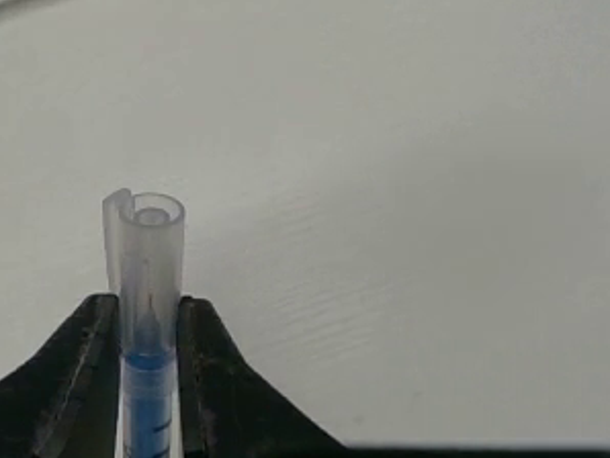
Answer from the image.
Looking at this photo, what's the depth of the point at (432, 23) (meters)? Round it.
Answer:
~0.39 m
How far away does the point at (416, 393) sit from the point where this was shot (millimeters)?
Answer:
~363 mm
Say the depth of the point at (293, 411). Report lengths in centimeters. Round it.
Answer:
~9 cm
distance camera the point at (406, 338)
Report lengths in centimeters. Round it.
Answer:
~37 cm
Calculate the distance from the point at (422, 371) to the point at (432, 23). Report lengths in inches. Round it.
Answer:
~6 in
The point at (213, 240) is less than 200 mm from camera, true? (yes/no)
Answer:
no
